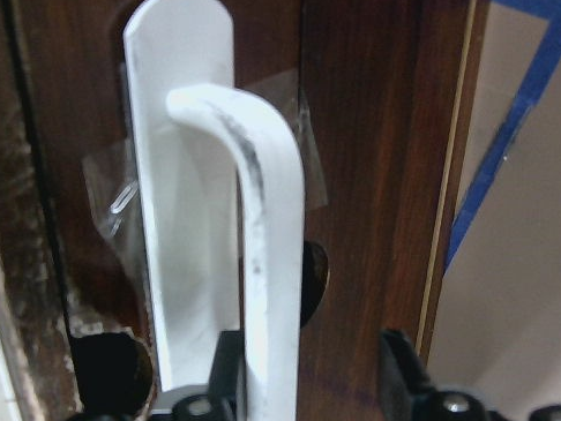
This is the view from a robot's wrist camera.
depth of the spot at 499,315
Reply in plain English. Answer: Relative to the camera, the spot at 499,315 sits at a depth of 0.265 metres.
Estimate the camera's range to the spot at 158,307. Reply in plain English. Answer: The camera sees the spot at 158,307 at a depth of 0.140 metres.
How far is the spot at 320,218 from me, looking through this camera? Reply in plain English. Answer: The spot at 320,218 lies at roughly 0.189 metres from the camera.
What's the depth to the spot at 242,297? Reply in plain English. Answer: The camera depth at the spot at 242,297 is 0.161 metres.
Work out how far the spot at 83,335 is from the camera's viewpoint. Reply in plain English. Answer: In camera coordinates, the spot at 83,335 has a depth of 0.132 metres.
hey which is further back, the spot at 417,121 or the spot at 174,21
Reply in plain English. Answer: Checking the spot at 417,121 against the spot at 174,21, the farther from the camera turns out to be the spot at 417,121.
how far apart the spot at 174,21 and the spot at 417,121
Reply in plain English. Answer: As the crow flies, the spot at 174,21 to the spot at 417,121 is 0.124 metres.
